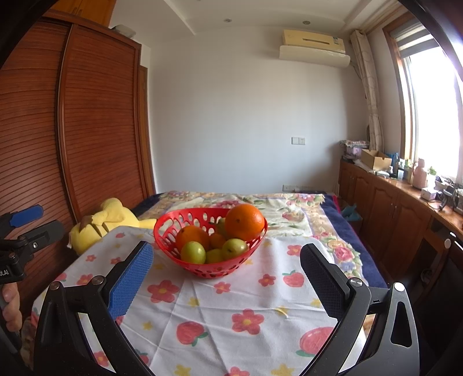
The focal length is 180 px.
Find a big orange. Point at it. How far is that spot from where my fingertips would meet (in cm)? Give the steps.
Where the fingertips would meet: at (228, 240), depth ~ 12.9 cm
Big orange: at (244, 222), depth ~ 33.2 cm
Ahead = object depth - fingertip depth = 33.2 - 12.9 = 20.3 cm
Right of the fingertips ~ 3.3 cm
Down from the fingertips ~ 2.2 cm
Total distance = sqrt(ahead**2 + right**2 + down**2) = sqrt(20.3**2 + 3.3**2 + 2.2**2) = 20.7 cm
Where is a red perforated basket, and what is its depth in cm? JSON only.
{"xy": [171, 223], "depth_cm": 42.7}
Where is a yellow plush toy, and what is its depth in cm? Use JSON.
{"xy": [107, 223], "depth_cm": 69.8}
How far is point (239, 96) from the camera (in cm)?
191.2
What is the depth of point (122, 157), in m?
1.10
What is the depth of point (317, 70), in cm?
160.3
